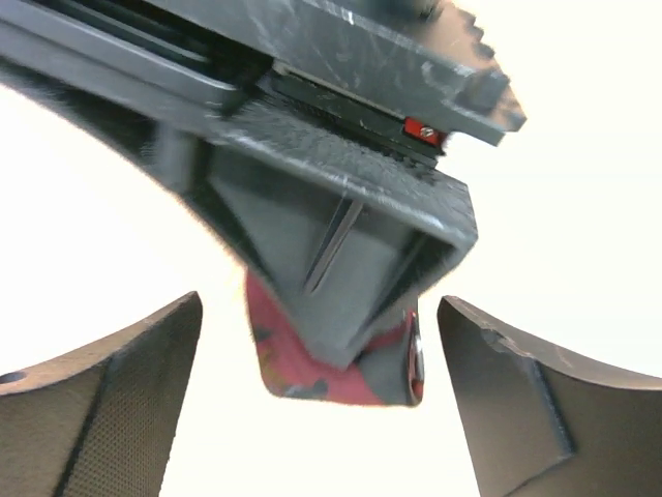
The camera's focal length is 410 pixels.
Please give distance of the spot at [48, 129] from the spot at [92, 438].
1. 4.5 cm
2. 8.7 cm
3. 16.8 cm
3.

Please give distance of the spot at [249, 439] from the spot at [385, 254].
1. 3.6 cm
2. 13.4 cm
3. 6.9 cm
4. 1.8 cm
2.

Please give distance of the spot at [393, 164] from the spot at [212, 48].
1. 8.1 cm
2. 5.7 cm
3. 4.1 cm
3.

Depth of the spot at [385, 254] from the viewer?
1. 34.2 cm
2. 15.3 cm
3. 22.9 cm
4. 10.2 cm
4.

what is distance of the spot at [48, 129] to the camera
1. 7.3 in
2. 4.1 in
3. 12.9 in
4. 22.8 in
1.

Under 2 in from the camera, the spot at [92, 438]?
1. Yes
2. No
2.

